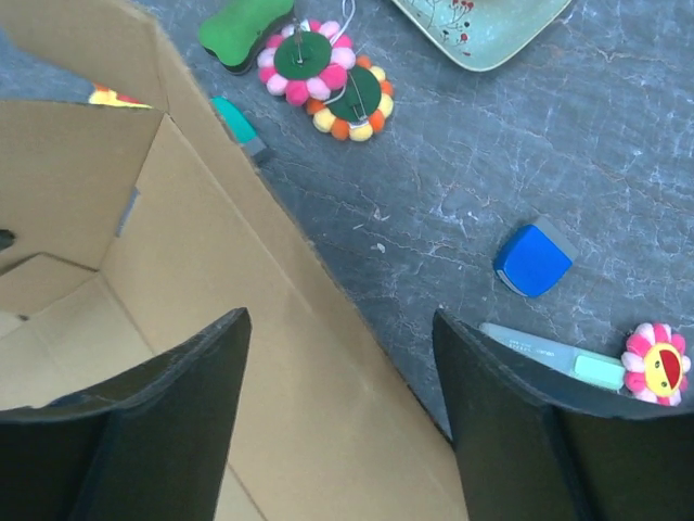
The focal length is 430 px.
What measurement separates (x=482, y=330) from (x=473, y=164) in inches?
5.03

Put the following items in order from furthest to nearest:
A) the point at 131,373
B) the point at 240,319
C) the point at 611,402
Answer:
the point at 240,319 > the point at 131,373 > the point at 611,402

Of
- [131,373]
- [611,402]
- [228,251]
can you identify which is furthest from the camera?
[228,251]

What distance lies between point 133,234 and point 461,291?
0.749ft

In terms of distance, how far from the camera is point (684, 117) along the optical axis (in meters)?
0.35

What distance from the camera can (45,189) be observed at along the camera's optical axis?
7.58 inches

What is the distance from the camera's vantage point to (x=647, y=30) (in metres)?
0.35

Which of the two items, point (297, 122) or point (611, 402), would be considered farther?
point (297, 122)

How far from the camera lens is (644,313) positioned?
335mm

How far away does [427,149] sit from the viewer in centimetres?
32.7

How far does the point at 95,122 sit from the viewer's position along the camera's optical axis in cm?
16.9

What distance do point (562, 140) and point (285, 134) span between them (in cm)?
21.9

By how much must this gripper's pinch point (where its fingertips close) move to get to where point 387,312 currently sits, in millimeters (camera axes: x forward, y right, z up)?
(169, 34, -17)

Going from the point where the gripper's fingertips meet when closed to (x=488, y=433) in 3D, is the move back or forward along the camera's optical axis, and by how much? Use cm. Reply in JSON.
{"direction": "back", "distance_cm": 5.6}

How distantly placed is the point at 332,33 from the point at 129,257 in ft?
0.68

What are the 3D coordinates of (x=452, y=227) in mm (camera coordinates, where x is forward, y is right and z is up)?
(325, 83, 26)

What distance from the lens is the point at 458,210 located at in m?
0.33

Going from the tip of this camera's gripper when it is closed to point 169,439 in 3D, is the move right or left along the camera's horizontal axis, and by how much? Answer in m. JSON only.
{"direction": "left", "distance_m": 0.032}

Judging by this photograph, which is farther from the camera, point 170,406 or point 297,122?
point 297,122

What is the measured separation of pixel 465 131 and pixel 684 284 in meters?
0.22

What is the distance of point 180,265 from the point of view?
0.724 ft

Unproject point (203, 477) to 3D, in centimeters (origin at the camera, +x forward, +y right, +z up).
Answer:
(10.2, -3.4, -5.2)

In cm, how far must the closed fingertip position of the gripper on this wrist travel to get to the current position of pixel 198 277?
9.6

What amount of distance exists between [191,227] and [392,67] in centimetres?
21.5

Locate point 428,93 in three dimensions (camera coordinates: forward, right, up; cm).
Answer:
(32.9, 6.5, 13.1)

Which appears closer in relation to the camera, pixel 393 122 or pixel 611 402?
pixel 611 402

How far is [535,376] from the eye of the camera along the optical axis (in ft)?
0.29
